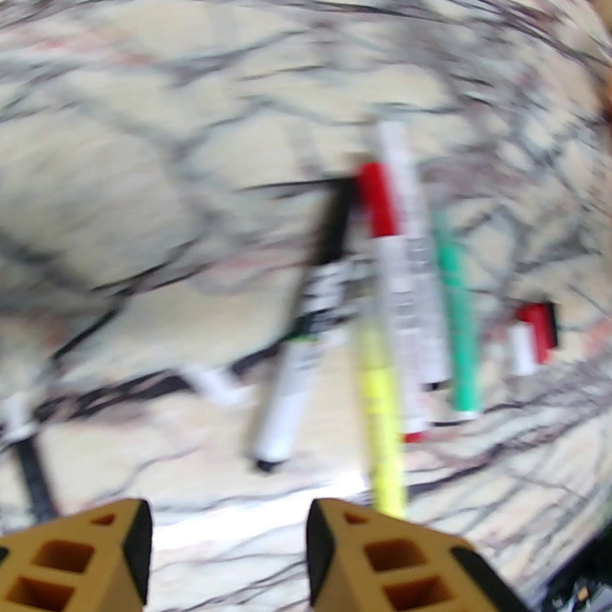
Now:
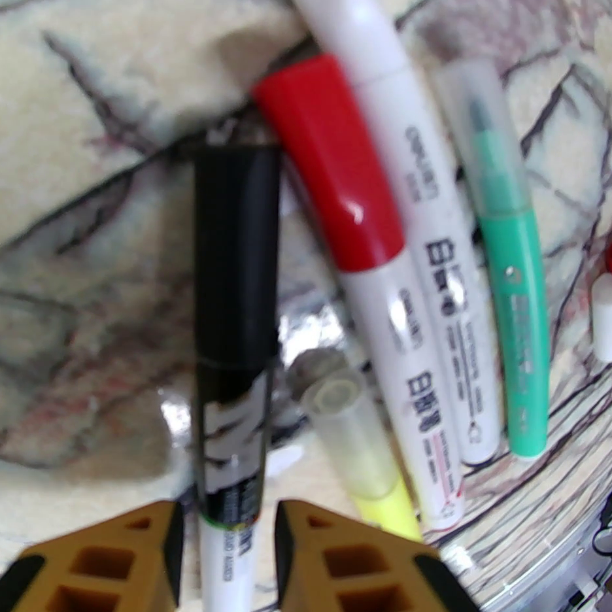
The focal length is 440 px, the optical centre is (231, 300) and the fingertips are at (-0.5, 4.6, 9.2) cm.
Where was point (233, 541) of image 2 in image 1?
[301, 354]
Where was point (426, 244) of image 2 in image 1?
[409, 239]
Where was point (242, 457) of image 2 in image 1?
[326, 294]
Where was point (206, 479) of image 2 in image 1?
[304, 306]
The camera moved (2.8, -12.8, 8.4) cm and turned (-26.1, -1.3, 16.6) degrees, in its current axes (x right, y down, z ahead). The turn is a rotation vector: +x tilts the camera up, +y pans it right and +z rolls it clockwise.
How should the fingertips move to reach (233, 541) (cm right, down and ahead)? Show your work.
Same point in image 1: (301, 354)
Lens distortion: small
With the camera's turn undone = (301, 354) rotated by (26.1, 1.3, -16.6) degrees = (299, 124)
Disparity in y = 124 - 541 = -417 px
Pixels from centre = 124 - 300 = -176 px
Depth = (focal length * move down - pixels from centre * move ahead) / disparity = (440 * (-12.8) - (-176) * 8.4) / (-417) = (-5632 - (-1478.4)) / (-417) = -4153.6 / (-417) = 10.0 cm
Right of the camera ~ 0.0 cm
Down from the camera ~ 6.2 cm
From the fingertips = (right, down, depth) - fingertips = (0.0, 6.2, 10.0) - (-0.5, 4.6, 9.2) = (0.5, 1.6, 0.8) cm
Is that point where the fingertips would close? maybe
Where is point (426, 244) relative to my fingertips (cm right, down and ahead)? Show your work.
Same point in image 1: (409, 239)
Lens distortion: too large to triangulate
Depth by eye ~ 7.8 cm
Right of the camera ~ 3.8 cm
Down from the camera ~ -1.1 cm
From the fingertips = (right, down, depth) - fingertips = (3.8, -1.1, 7.8) - (-0.5, 4.6, 9.2) = (4.3, -5.7, -1.4) cm
Is that point where the fingertips would close? no
